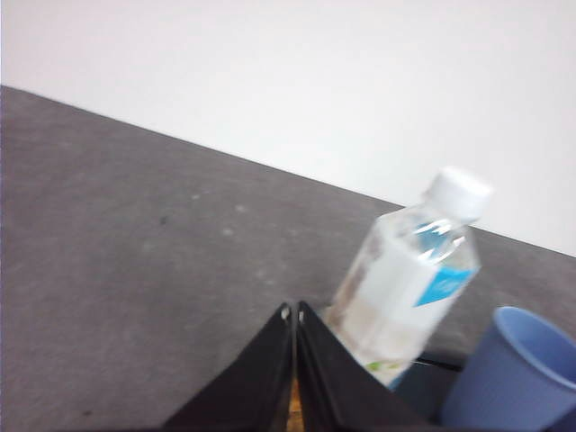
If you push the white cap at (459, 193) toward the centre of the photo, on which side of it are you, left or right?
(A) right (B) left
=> A
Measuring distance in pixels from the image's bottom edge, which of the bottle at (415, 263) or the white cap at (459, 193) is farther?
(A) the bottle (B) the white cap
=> B
